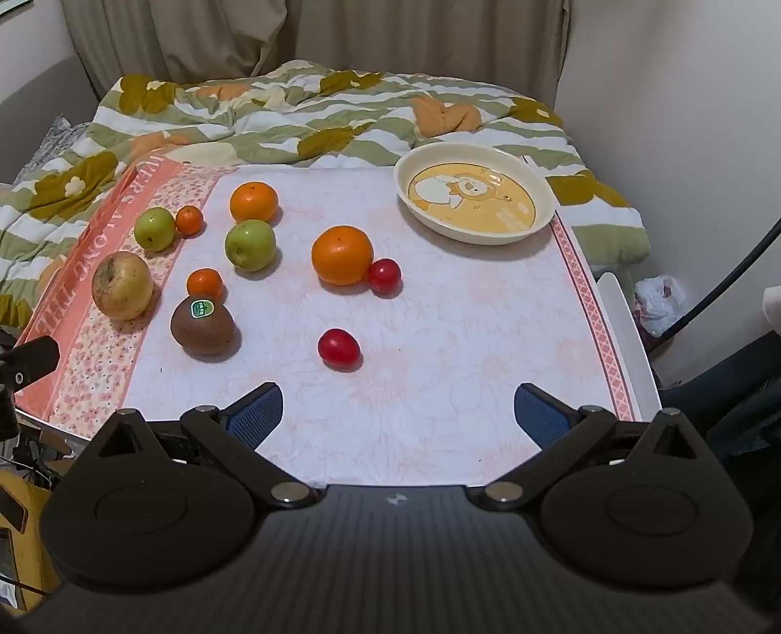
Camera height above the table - 11.1 inches
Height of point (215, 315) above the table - 1.4 inches
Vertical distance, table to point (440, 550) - 8.9 inches
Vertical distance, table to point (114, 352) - 0.0 inches
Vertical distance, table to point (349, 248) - 1.7 inches
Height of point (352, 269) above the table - 1.1 inches
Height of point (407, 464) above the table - 0.0 inches
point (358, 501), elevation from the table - 8.6 inches
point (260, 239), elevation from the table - 1.6 inches
